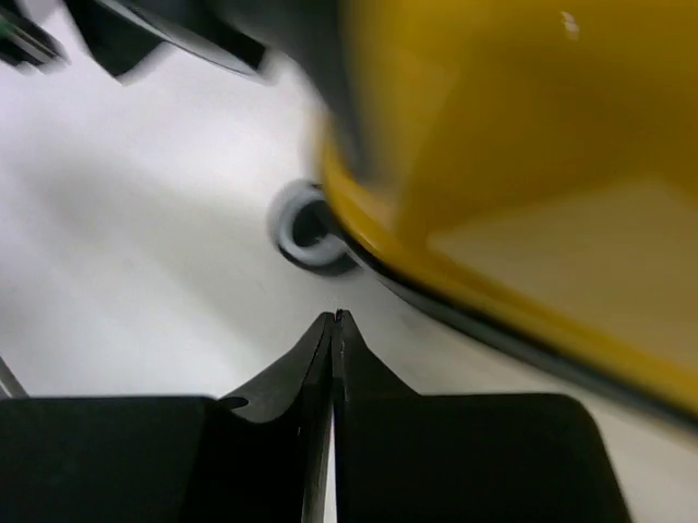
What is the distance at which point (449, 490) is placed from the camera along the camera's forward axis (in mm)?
29

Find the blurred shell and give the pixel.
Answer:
(512, 163)

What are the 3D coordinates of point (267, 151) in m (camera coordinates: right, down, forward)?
(-0.065, -0.088, 0.337)

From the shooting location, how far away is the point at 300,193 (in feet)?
0.853

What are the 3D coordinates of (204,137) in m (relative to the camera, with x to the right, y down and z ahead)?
(-0.122, -0.105, 0.356)

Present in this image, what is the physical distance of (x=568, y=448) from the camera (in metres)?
0.031

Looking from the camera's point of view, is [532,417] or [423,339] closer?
[532,417]

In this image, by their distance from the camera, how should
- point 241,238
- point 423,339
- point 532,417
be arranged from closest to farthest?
point 532,417 < point 423,339 < point 241,238

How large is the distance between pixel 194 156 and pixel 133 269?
0.103 metres

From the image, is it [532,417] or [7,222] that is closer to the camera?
[532,417]

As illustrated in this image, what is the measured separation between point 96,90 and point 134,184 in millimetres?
130

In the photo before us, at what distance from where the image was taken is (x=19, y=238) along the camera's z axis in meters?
0.362

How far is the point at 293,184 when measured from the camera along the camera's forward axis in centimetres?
32.1

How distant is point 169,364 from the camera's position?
291 mm

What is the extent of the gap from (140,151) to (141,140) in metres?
0.013

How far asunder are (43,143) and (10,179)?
0.043m

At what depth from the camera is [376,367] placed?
0.094 metres

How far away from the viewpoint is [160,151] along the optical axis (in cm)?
36.1
